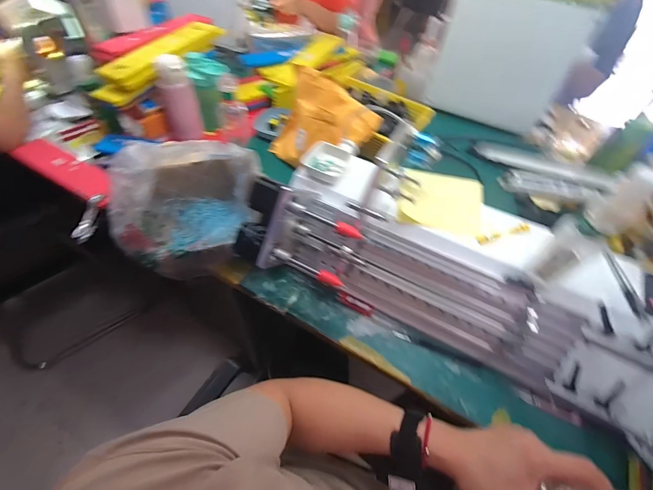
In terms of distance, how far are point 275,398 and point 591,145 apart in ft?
3.50

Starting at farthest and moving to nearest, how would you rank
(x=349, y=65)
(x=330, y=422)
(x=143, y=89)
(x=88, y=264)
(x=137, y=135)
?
(x=88, y=264) > (x=349, y=65) > (x=137, y=135) > (x=143, y=89) > (x=330, y=422)

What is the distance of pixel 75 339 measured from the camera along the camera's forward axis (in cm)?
124.2

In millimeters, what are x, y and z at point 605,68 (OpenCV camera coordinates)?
(959, -608, 1109)

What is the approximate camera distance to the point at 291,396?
43.0cm

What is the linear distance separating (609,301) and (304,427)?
49.2 centimetres

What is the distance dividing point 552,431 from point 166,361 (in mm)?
1372

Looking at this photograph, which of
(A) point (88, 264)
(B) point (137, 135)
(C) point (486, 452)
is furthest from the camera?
(A) point (88, 264)

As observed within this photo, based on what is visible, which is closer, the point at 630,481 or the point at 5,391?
the point at 630,481

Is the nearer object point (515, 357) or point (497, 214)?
point (515, 357)

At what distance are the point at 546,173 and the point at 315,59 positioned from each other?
77.7 cm

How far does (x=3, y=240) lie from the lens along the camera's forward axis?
91.6cm

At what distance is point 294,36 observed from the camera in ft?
3.60

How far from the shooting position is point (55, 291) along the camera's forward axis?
1.17 meters

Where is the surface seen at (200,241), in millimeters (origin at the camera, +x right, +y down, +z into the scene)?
(-252, -6, 643)

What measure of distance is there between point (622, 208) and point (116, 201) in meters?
0.75

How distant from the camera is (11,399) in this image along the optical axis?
3.713 ft

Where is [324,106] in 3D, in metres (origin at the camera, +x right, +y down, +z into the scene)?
(-0.004, -0.316, 0.735)

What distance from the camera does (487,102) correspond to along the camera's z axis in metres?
1.02

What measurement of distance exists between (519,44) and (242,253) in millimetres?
936

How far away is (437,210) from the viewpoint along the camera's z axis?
626 mm

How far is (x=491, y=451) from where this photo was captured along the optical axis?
1.149 feet

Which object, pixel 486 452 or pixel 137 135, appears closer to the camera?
pixel 486 452
